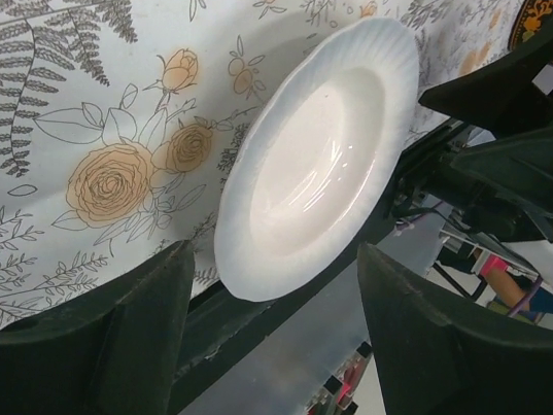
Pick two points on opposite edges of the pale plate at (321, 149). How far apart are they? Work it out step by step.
Physical size ≈ 17.2 cm
Opposite edges: (233, 294), (401, 25)
Size in the image = √((401 − 233)² + (294 − 25)²) = 317 px
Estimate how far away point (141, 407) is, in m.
0.095
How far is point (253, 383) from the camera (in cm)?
44.7
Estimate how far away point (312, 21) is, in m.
0.217
